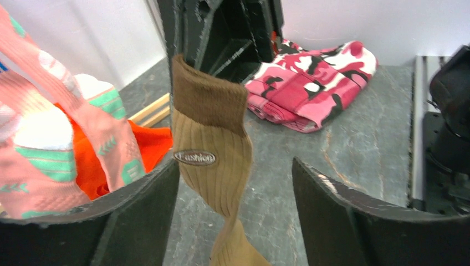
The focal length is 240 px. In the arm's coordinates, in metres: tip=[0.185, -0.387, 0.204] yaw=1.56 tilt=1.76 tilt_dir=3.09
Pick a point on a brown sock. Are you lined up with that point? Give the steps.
Brown sock: pixel (213, 148)
Where the gripper would land if lowered straight down: (235, 163)
Error right in the image ≈ -0.010 m
Error up in the image ≈ 0.000 m
Image right, in the arm's axes = (cos(yaw), sin(yaw)) = (cos(1.56), sin(1.56)) = (0.011, 1.000)
Image up, in the arm's axes = (-sin(yaw), cos(yaw)) = (-1.000, 0.011)
Move = error right * image right + error up * image up = -0.010 * (0.011, 1.000) + 0.000 * (-1.000, 0.011) = (0.000, -0.010) m
New position = tip + move = (0.185, -0.387) + (0.000, -0.010) = (0.185, -0.397) m
Distance to move = sqrt(0.000^2 + (-0.010)^2) = 0.010 m
Lined up (within 0.02 m)? 0.010 < 0.02, so yes
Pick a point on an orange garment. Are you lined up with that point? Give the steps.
Orange garment: pixel (154, 138)
Where the gripper would land if lowered straight down: (235, 163)
Error right in the image ≈ -0.192 m
Error up in the image ≈ 0.243 m
Image right, in the arm's axes = (cos(yaw), sin(yaw)) = (cos(1.56), sin(1.56)) = (0.011, 1.000)
Image up, in the arm's axes = (-sin(yaw), cos(yaw)) = (-1.000, 0.011)
Move = error right * image right + error up * image up = -0.192 * (0.011, 1.000) + 0.243 * (-1.000, 0.011) = (-0.245, -0.189) m
New position = tip + move = (0.185, -0.387) + (-0.245, -0.189) = (-0.060, -0.576) m
Distance to move = sqrt((-0.245)^2 + (-0.189)^2) = 0.309 m
Lined up (within 0.02 m)? 0.309 >= 0.02, so no
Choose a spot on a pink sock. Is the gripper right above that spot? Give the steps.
Pink sock: pixel (97, 112)
Where the gripper would land if lowered straight down: (235, 163)
Error right in the image ≈ -0.185 m
Error up in the image ≈ 0.148 m
Image right, in the arm's axes = (cos(yaw), sin(yaw)) = (cos(1.56), sin(1.56)) = (0.011, 1.000)
Image up, in the arm's axes = (-sin(yaw), cos(yaw)) = (-1.000, 0.011)
Move = error right * image right + error up * image up = -0.185 * (0.011, 1.000) + 0.148 * (-1.000, 0.011) = (-0.150, -0.183) m
New position = tip + move = (0.185, -0.387) + (-0.150, -0.183) = (0.035, -0.570) m
Distance to move = sqrt((-0.150)^2 + (-0.183)^2) = 0.237 m
Lined up (within 0.02 m)? 0.237 >= 0.02, so no
